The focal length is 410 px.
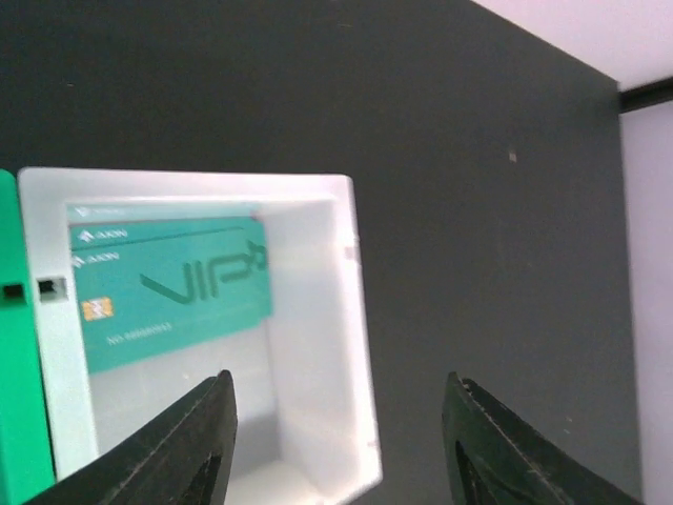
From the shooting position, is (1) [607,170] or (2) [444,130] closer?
(2) [444,130]

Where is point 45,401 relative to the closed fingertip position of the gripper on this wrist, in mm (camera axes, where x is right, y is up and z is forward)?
(-85, -9, 23)

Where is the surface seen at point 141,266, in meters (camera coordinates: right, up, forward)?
(-0.090, -0.005, 0.189)

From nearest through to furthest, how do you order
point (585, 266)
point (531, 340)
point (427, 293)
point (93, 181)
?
point (93, 181), point (427, 293), point (531, 340), point (585, 266)

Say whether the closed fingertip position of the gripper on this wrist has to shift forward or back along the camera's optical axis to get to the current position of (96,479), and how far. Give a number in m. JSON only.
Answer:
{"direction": "back", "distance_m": 0.042}

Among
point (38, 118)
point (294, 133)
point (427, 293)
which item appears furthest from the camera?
point (427, 293)

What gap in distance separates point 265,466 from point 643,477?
0.65m

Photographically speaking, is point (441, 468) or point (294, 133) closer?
point (294, 133)

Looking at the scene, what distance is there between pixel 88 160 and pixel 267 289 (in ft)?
0.35

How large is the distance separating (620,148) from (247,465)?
64.8 centimetres

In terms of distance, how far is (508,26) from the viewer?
0.42 metres

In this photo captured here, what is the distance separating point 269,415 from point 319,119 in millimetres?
188

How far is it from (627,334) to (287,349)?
56.8cm

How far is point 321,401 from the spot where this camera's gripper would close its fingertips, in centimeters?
11.8

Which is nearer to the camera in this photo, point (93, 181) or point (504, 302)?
point (93, 181)

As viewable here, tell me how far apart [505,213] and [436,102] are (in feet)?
0.43

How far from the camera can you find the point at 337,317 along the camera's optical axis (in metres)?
0.19

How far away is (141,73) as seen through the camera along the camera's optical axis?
20.7 centimetres

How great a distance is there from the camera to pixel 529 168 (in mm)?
435

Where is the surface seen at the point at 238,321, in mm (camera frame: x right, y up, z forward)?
(-53, -35, 221)

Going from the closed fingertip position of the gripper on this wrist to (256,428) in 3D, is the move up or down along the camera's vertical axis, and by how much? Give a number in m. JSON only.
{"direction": "down", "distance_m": 0.066}

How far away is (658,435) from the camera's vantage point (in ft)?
2.00

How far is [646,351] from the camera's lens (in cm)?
64.0

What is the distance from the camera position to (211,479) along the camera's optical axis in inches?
3.24

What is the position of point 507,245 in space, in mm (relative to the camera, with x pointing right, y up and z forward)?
(166, 10, 403)

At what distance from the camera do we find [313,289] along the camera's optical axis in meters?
0.20

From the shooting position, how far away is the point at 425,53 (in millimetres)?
340
